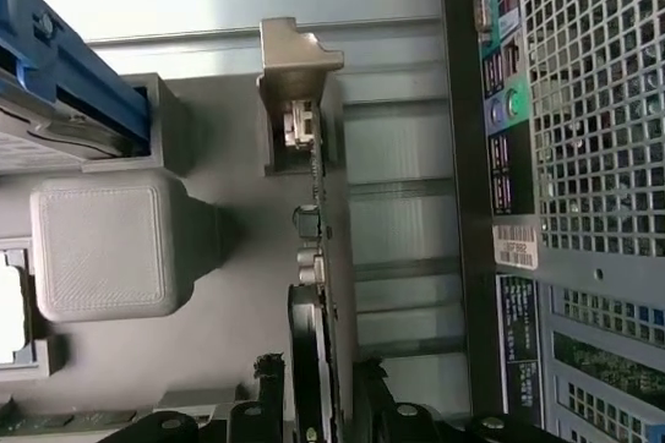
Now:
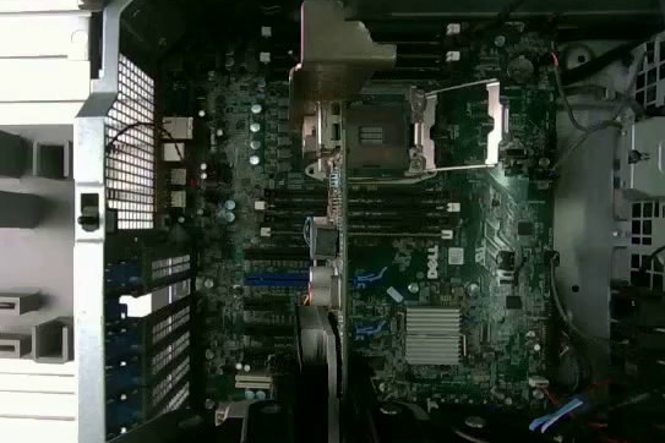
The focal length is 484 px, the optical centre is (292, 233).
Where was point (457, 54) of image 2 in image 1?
out of view
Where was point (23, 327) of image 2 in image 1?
out of view
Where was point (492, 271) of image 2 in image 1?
out of view
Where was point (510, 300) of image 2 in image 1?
out of view
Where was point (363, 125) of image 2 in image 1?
out of view
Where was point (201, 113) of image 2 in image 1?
hidden
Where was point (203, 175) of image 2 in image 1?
hidden
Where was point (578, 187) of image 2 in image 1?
out of view
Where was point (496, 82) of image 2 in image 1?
out of view
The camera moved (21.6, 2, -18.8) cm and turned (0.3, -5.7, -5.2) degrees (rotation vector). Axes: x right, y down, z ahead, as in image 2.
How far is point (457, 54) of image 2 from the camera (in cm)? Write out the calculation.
Match in image 1: out of view, so can't triangulate
Estimated depth ≈ 35.9 cm
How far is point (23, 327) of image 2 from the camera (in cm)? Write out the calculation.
Match in image 1: out of view, so can't triangulate
Estimated depth ≈ 42.4 cm
